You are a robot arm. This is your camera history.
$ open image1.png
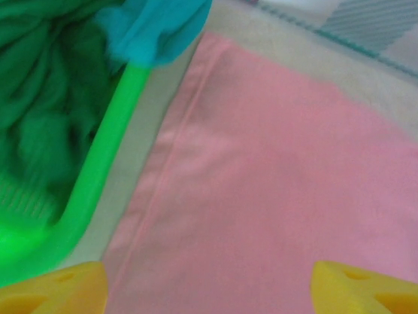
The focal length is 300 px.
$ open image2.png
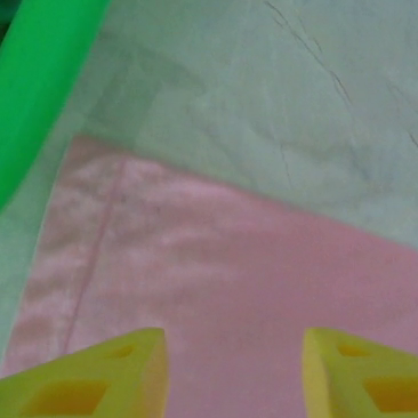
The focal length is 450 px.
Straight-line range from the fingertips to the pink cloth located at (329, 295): 11.9 centimeters.
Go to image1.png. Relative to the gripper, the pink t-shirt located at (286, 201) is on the right.
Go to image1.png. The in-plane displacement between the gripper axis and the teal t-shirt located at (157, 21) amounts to 3.4 centimeters left and 7.3 centimeters up.
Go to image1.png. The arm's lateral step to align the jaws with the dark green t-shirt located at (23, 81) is 13.9 centimeters left.
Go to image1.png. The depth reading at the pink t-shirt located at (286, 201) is 31.1 centimeters.
